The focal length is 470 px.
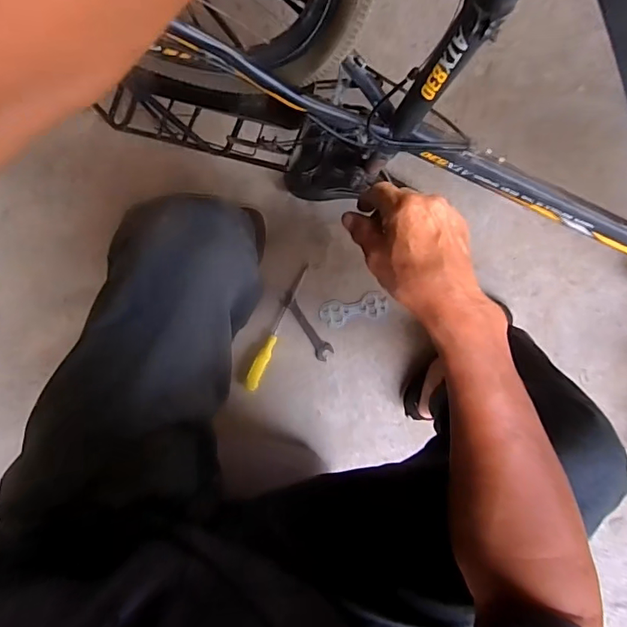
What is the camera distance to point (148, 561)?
0.274 metres

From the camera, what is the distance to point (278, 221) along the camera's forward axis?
34.27 inches

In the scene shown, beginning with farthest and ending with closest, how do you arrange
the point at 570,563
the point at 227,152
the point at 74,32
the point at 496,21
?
1. the point at 227,152
2. the point at 496,21
3. the point at 570,563
4. the point at 74,32

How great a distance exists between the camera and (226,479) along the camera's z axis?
568 mm

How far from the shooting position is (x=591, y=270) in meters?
0.884

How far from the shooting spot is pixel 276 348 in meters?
0.864

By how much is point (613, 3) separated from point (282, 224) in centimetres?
61.6

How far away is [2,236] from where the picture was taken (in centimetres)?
85.8

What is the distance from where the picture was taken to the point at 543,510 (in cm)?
31.3

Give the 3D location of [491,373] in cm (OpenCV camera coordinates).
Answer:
(12.2, 4.1, 32.3)

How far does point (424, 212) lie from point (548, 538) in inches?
9.38

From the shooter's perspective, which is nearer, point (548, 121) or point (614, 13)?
point (614, 13)

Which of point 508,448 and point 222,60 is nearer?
point 508,448

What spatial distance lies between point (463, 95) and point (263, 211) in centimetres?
41.3

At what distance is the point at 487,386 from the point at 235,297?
0.743ft

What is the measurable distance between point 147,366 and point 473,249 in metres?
0.688

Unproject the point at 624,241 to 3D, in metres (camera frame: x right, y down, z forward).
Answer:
(0.431, -0.100, 0.661)

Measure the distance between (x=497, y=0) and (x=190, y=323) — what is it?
34.1cm

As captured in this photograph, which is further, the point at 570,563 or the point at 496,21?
the point at 496,21

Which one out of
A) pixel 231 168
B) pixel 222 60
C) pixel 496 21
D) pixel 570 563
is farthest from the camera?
pixel 231 168

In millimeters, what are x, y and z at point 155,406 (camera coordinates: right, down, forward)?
(-136, 80, 400)

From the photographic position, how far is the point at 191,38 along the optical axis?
18.09 inches

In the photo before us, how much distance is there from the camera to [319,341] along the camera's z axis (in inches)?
34.14
